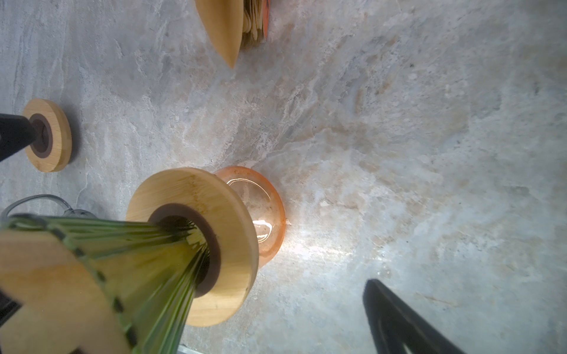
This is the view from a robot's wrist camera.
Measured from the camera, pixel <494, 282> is 0.158m away.
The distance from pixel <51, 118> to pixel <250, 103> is 0.293m.
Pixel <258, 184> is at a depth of 0.215m.
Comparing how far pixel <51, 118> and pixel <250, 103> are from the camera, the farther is pixel <51, 118>.
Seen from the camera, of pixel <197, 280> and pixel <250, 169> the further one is pixel <250, 169>.
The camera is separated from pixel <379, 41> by 0.165m.
